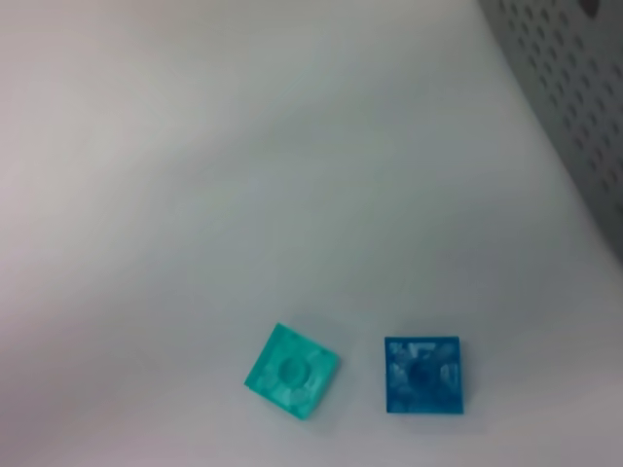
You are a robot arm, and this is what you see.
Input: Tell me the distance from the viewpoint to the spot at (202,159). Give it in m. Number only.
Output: 0.311
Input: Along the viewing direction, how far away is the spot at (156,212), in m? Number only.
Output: 0.307
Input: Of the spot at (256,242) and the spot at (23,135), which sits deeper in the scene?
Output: spot at (23,135)
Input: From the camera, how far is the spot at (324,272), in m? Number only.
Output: 0.280
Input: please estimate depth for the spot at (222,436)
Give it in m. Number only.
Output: 0.266
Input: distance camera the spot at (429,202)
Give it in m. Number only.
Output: 0.281
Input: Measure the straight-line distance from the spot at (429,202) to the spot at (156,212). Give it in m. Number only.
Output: 0.140
